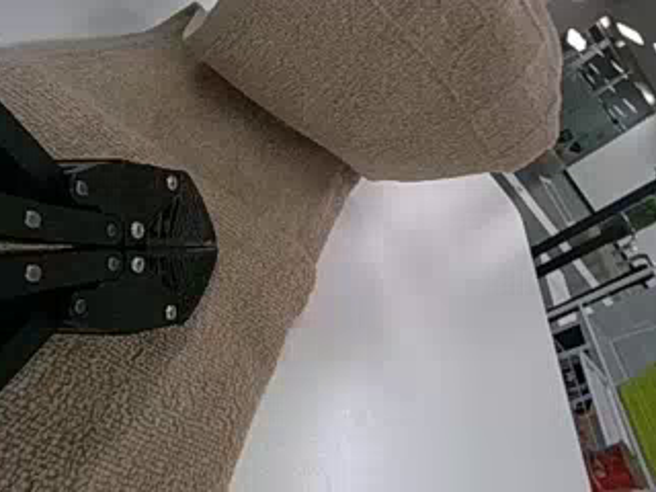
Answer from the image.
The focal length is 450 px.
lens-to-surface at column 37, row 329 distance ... 13.2 cm.
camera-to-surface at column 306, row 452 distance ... 20.6 cm.
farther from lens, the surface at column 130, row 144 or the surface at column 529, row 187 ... The surface at column 529, row 187.
